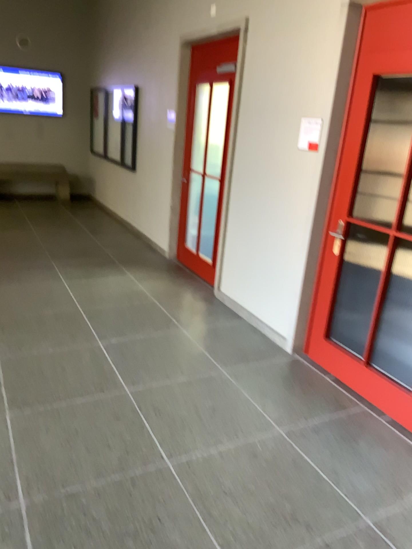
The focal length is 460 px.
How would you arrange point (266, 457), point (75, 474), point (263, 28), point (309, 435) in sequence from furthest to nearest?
point (263, 28) → point (309, 435) → point (266, 457) → point (75, 474)

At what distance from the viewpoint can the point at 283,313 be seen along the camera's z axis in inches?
143

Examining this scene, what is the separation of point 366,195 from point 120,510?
11.0 feet

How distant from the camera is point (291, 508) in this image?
6.90 feet

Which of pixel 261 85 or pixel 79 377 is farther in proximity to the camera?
pixel 261 85

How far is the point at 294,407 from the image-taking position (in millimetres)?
2879

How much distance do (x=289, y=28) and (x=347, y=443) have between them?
112 inches

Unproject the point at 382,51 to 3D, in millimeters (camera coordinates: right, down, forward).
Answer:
(1047, -1286, 2723)

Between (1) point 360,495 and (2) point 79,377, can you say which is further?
(2) point 79,377

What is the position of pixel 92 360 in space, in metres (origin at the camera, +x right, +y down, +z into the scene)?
(-0.79, 0.65, 3.23)

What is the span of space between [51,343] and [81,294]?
101 centimetres

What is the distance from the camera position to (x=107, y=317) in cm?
394

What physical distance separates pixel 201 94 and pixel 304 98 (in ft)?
5.60

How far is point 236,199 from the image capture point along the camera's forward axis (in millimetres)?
4160

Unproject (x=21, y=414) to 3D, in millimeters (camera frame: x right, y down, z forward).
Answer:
(-1041, 824, 2605)

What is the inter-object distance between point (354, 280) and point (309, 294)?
0.36m

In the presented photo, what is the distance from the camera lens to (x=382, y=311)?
3572mm

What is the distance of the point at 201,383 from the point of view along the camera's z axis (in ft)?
10.0

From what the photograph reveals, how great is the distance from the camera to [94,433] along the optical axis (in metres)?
2.49

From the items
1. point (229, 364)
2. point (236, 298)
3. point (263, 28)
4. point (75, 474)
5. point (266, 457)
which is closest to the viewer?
point (75, 474)

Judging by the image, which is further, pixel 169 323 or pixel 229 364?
pixel 169 323

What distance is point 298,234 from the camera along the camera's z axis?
11.2 feet

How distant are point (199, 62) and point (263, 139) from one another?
145 cm
